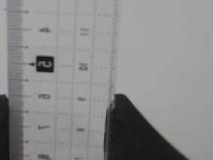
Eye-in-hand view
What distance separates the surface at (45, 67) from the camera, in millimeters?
104 millimeters
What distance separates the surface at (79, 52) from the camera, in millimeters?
103 millimeters
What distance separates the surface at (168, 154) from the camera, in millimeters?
88 millimeters
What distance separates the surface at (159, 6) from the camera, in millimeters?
433 millimeters
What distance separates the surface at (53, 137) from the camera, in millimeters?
113 millimeters
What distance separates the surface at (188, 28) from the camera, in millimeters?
409 millimeters
